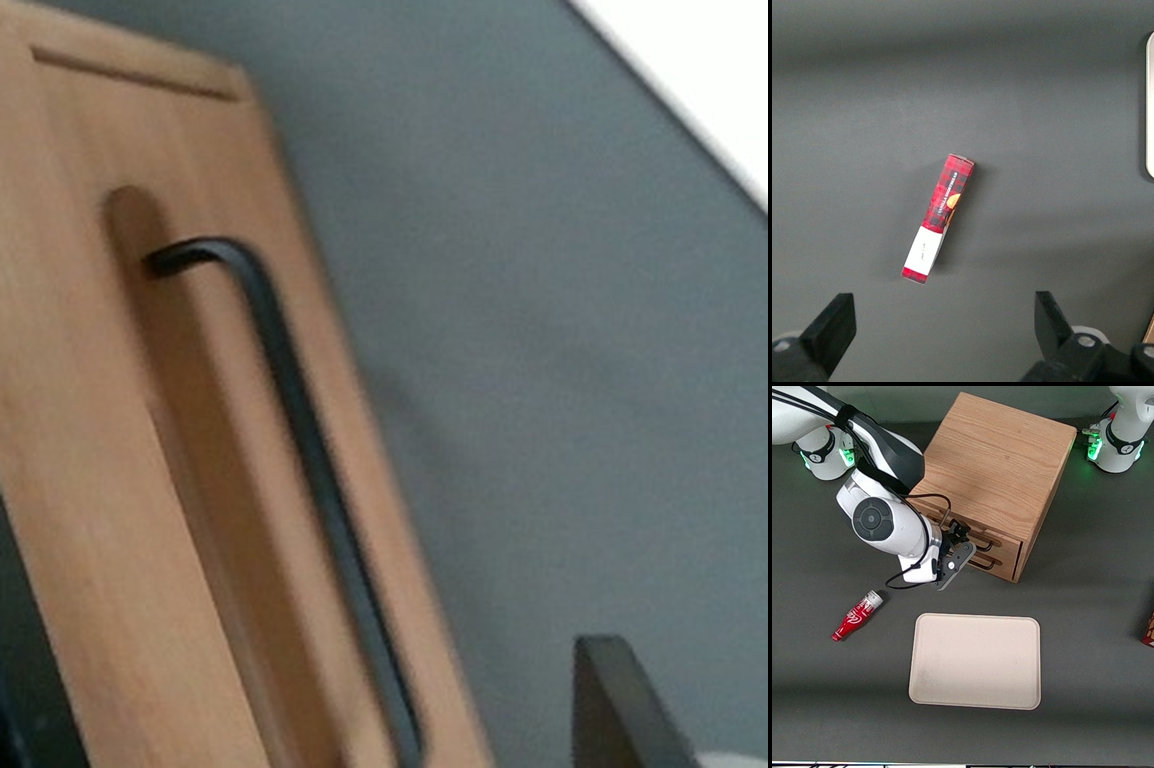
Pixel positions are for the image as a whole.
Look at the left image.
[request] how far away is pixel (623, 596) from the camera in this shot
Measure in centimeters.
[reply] ~39.5 centimeters
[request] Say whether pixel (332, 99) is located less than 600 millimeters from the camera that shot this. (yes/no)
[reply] Yes
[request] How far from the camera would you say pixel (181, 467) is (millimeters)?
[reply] ~266 millimeters
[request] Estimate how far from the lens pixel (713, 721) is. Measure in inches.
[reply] ~15.5 inches
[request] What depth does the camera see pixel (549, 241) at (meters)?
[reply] ~0.379 meters
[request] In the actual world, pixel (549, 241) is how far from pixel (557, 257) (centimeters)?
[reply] ~0.7 centimeters
